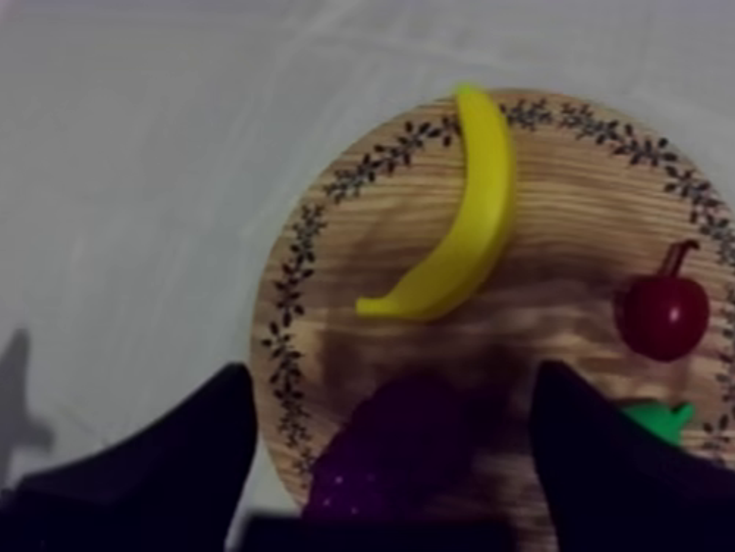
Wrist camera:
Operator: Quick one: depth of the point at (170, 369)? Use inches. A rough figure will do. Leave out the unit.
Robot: 15
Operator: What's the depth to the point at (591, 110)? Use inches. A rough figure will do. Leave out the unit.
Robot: 13
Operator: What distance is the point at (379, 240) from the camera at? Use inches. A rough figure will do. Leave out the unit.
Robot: 14
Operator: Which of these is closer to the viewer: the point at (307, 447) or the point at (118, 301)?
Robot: point at (307, 447)
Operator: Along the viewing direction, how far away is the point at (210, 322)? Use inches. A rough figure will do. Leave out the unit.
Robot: 15
